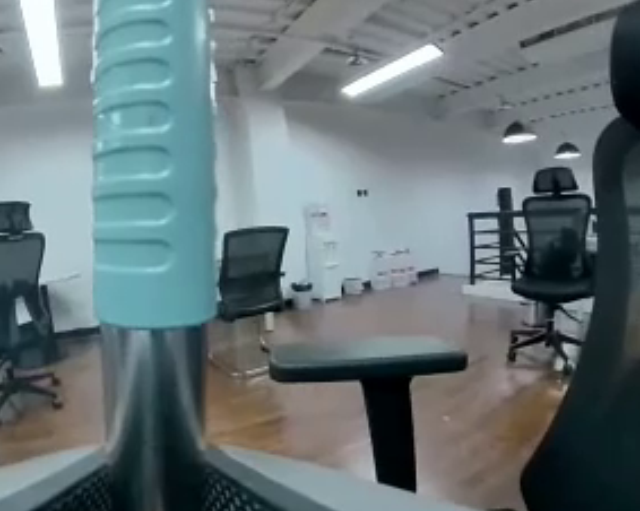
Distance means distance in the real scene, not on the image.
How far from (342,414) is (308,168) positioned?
336.9 centimetres

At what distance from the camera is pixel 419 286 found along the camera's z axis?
5.237 meters

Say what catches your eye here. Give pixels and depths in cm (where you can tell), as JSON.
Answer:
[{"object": "teal grip", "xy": [157, 91]}, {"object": "metal pole", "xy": [161, 453], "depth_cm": 6.8}]

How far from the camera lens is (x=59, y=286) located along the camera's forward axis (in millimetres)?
2683

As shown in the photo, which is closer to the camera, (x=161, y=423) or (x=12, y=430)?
(x=161, y=423)

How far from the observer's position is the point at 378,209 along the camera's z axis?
17.158 ft

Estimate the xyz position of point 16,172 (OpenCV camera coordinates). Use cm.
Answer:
(-280.3, -90.2, 238.6)

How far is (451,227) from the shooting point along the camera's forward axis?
628.6 cm

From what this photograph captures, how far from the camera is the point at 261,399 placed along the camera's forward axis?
72.83 inches

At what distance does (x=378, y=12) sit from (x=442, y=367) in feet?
12.451

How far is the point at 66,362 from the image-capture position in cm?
214.1

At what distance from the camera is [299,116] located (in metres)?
4.417

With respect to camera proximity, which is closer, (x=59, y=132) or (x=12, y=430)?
(x=12, y=430)

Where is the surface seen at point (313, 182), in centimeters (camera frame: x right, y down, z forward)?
(-6.2, -93.5, 454.3)

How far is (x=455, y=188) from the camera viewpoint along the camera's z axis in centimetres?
635.4

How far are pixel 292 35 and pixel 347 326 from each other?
2.711 m

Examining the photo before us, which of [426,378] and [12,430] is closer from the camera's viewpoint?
[12,430]

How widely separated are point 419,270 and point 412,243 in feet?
1.516
